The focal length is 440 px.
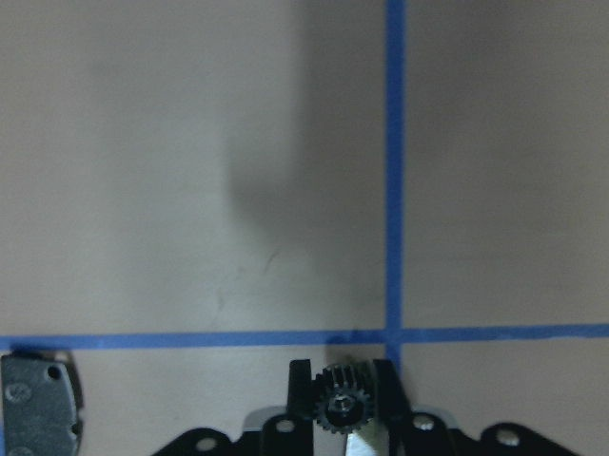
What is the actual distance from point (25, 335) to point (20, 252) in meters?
0.047

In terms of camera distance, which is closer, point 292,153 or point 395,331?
point 292,153

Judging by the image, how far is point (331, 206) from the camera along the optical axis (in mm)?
223

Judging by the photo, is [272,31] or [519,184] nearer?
[272,31]

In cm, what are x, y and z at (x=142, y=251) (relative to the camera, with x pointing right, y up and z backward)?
(-8.3, -1.1, -22.3)

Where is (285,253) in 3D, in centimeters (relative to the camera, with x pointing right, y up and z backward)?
(-1.1, -1.2, -22.9)

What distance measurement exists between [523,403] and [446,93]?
190mm

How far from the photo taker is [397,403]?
0.426 feet

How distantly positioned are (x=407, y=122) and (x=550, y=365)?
169 mm

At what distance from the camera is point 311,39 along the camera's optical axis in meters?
0.200

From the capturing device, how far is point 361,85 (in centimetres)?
20.7

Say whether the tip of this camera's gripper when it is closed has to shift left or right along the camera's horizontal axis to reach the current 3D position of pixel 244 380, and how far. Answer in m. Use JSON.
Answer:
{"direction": "left", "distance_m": 0.048}

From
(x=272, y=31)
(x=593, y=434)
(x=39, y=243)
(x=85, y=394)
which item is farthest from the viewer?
(x=593, y=434)

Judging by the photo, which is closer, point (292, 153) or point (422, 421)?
point (422, 421)

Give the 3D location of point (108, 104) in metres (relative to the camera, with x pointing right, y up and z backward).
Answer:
(-0.091, 0.058, -0.202)

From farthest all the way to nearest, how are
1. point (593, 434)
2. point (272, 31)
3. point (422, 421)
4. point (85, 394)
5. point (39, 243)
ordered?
1. point (593, 434)
2. point (85, 394)
3. point (39, 243)
4. point (272, 31)
5. point (422, 421)

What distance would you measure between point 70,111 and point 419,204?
0.172m

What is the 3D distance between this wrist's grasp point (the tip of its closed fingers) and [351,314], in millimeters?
82

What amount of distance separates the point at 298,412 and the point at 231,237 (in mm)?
116

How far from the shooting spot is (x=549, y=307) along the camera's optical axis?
0.249 meters

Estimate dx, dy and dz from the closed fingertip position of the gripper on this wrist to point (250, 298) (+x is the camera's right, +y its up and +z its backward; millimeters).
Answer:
(-42, 21, -74)

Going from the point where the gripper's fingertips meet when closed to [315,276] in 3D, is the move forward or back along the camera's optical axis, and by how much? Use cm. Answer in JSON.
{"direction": "forward", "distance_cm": 7.3}

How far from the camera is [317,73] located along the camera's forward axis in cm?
20.4

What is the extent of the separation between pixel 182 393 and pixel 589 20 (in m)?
0.282

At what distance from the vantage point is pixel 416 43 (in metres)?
0.204

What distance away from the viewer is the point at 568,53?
209mm

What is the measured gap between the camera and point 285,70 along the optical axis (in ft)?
0.666
